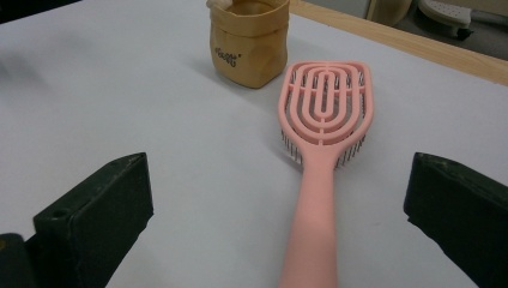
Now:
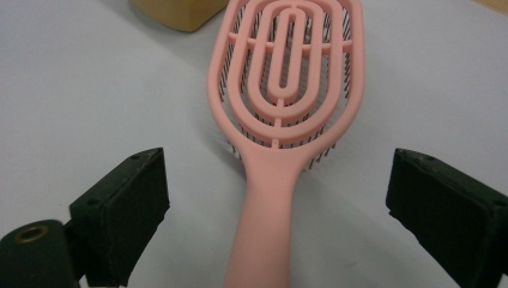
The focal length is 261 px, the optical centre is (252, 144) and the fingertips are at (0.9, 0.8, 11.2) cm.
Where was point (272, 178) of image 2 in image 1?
[320, 161]
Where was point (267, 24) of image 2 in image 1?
[311, 80]
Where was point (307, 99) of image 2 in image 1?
[339, 117]
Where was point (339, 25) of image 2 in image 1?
[356, 79]
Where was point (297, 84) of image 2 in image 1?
[332, 110]
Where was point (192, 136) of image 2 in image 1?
[263, 148]
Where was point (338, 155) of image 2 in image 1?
[362, 159]
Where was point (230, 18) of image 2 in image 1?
[289, 76]
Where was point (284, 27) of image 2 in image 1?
[322, 81]
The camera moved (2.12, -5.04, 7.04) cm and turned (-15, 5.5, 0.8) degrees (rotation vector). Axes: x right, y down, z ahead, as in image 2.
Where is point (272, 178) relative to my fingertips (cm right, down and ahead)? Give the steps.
Same point in image 1: (320, 161)
Lens distortion: small
Without the rotation = (320, 161) rotated by (15, -5.5, -0.8) degrees = (294, 91)
Disparity in y = 91 - 178 = -87 px
Pixels from centre = 91 - 144 = -53 px
Depth = (focal length * move down - pixels from centre * move ahead) / disparity = (261 * (-5.04) - (-53) * 7.04) / (-87) = (-1315.44 - (-373.12)) / (-87) = -942.32 / (-87) = 10.8 cm
Right of the camera = (x - centre x) * depth / focal length = (272 - 252) * 10.8 / 261 = 0.8 cm
Down from the camera = (y - centre y) * depth / focal length = (178 - 144) * 10.8 / 261 = 1.4 cm
From the fingertips = (right, down, depth) - fingertips = (0.8, 1.4, 10.8) - (0.9, 0.8, 11.2) = (-0.1, 0.6, -0.4) cm
Would the fingertips close on that exact spot? yes
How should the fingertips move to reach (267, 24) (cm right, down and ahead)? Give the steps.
Same point in image 1: (311, 80)
Lens distortion: small
Without the rotation = (311, 80) rotated by (15, -5.5, -0.8) degrees = (288, 2)
Disparity in y = 2 - 24 = -22 px
Pixels from centre = 2 - 144 = -142 px
Depth = (focal length * move down - pixels from centre * move ahead) / disparity = (261 * (-5.04) - (-142) * 7.04) / (-22) = (-1315.44 - (-999.68)) / (-22) = -315.76 / (-22) = 14.4 cm
Right of the camera = (x - centre x) * depth / focal length = (267 - 252) * 14.4 / 261 = 0.8 cm
Down from the camera = (y - centre y) * depth / focal length = (24 - 144) * 14.4 / 261 = -6.6 cm
From the fingertips = (right, down, depth) - fingertips = (0.8, -6.6, 14.4) - (0.9, 0.8, 11.2) = (-0.1, -7.4, 3.2) cm
Would the fingertips close on that exact spot? no
